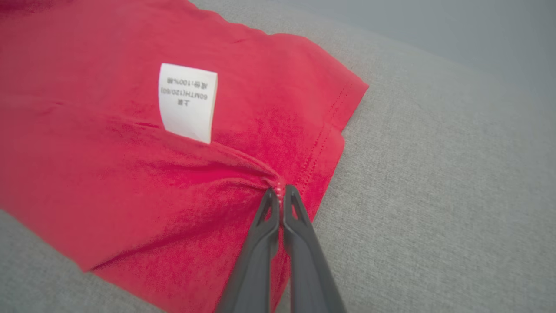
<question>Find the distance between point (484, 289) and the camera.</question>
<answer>About 11.5 cm.</answer>
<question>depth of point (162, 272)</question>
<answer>About 10.8 cm.</answer>
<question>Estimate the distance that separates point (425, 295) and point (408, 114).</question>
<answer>About 13.3 cm.</answer>
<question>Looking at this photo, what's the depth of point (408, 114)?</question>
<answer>About 17.4 cm.</answer>
